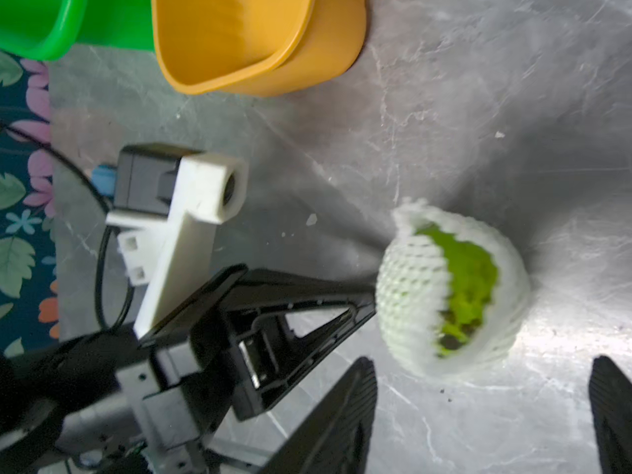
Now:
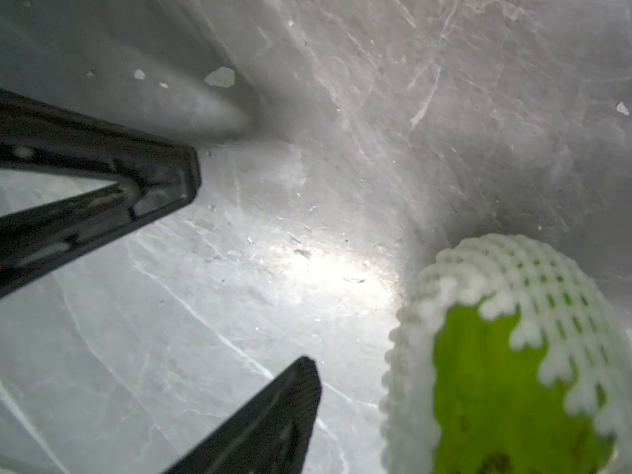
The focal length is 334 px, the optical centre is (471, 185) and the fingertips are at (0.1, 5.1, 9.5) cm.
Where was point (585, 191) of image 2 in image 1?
[498, 196]
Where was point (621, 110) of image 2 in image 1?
[499, 135]
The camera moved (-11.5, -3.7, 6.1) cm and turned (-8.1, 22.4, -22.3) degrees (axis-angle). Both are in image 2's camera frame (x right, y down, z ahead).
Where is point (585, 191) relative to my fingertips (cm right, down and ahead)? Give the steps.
Same point in image 1: (498, 196)
Lens distortion: small
Corrected for the turn = (498, 196) rotated by (8.1, -22.4, 22.3) degrees = (370, 132)
Parallax in x = 370 - 585 = -215 px
Pixels from centre = 370 - 471 = -101 px
Depth = (focal length · move right - pixels from centre · move ahead) / parallax = (334 · (-11.5) - (-101) · 6.1) / (-215) = (-3841 - (-616.1)) / (-215) = -3224.9 / (-215) = 15.0 cm
Right of the camera = (x - centre x) · depth / focal length = (585 - 471) · 15.0 / 334 = 5.1 cm
Down from the camera = (y - centre y) · depth / focal length = (191 - 185) · 15.0 / 334 = 0.3 cm
Offset = (right, down, depth) - fingertips = (5.1, 0.3, 15.0) - (0.1, 5.1, 9.5) = (5.0, -4.8, 5.5) cm
Would closing now pinch that exact spot? no
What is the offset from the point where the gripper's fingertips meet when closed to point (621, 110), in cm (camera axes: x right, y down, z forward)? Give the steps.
Same point in image 1: (499, 135)
Lens distortion: small
Corrected for the turn = (499, 135) rotated by (8.1, -22.4, 22.3) degrees = (395, 73)
Parallax in x = 395 - 621 = -226 px
Pixels from centre = 395 - 471 = -76 px
Depth = (focal length · move right - pixels from centre · move ahead) / parallax = (334 · (-11.5) - (-76) · 6.1) / (-226) = (-3841 - (-463.6)) / (-226) = -3377.4 / (-226) = 14.9 cm
Right of the camera ≈ 6.7 cm
Down from the camera ≈ -3.1 cm
Offset = (right, down, depth) - fingertips = (6.7, -3.1, 14.9) - (0.1, 5.1, 9.5) = (6.6, -8.2, 5.4) cm
Would closing now pinch that exact spot? no
